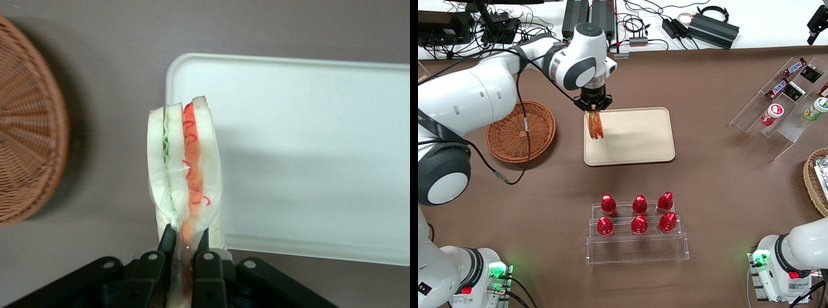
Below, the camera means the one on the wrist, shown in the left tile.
6.8 inches: is pixel (117, 118) farther than that from the camera? (yes/no)
yes
2.8 inches: is the sandwich at (184, 173) farther than that from the camera? (yes/no)
yes
4.9 inches: is pixel (331, 17) farther than that from the camera? (yes/no)
yes
10 inches: is pixel (196, 100) farther than that from the camera? (yes/no)
no
6 inches: is pixel (257, 142) farther than that from the camera? (yes/no)
yes
